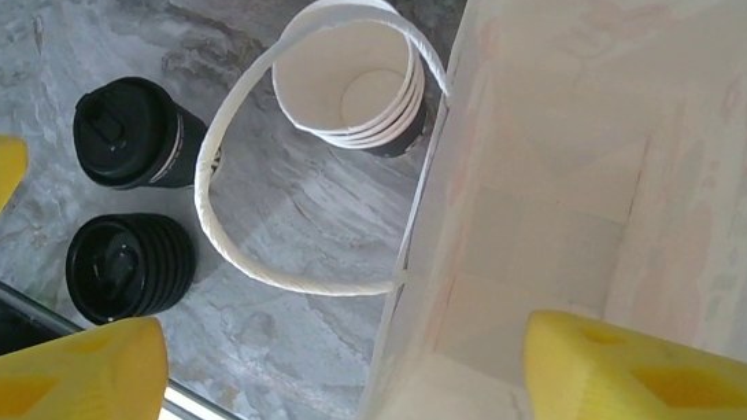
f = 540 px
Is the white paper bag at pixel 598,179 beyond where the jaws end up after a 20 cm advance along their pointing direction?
yes

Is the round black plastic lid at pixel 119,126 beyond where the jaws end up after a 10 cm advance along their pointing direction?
yes

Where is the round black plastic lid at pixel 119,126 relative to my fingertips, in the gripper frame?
left by 6.5 in, down by 3.6 in, forward by 11.7 in

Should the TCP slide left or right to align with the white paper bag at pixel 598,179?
right

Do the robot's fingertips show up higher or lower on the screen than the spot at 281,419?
higher

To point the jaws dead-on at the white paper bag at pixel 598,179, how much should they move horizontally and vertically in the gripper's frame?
right by 7.7 in, down by 5.0 in

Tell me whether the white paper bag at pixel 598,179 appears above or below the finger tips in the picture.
above

